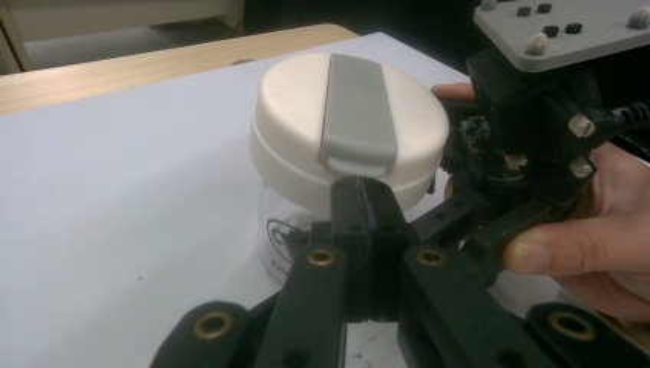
Is the white lid @ (x=307, y=115) set back farther from the camera than the spot at pixel (x=361, y=138)? (yes/no) -> yes
Is the spot at pixel (x=242, y=167) set back farther from the camera than the spot at pixel (x=374, y=270)? (yes/no) -> yes
Is the spot at pixel (x=193, y=117) set back farther from the camera than the spot at pixel (x=78, y=25)? (yes/no) -> no
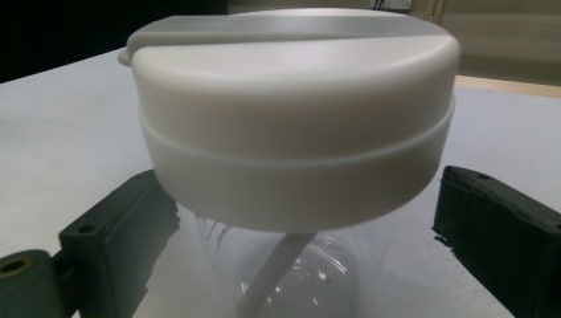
Is the spot at pixel (x=122, y=94) set back farther from the camera than the spot at pixel (x=146, y=153)? (yes/no) -> yes
Is the spot at pixel (x=486, y=265) set back farther from the camera than the spot at pixel (x=229, y=237)? (yes/no) -> no
Is the spot at pixel (x=151, y=187) set back farther from the camera than the spot at pixel (x=426, y=227)? (yes/no) -> no
